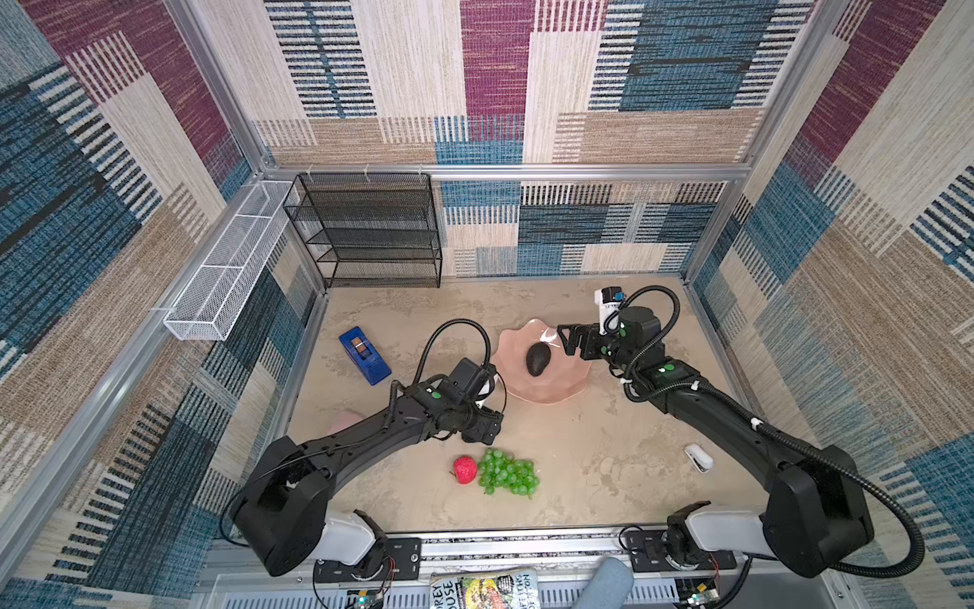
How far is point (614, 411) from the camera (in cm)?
95.5
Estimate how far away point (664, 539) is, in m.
0.76
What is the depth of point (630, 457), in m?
0.88
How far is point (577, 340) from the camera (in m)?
0.76
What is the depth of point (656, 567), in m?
0.73
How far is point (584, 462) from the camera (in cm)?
86.7
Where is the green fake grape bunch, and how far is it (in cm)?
(497, 468), 81.2 cm
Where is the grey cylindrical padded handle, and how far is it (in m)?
(611, 575), 0.705 m
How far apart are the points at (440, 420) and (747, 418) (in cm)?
42.7
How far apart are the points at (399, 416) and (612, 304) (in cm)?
44.1
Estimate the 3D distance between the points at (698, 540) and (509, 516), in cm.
35.1
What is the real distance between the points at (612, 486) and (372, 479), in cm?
52.7
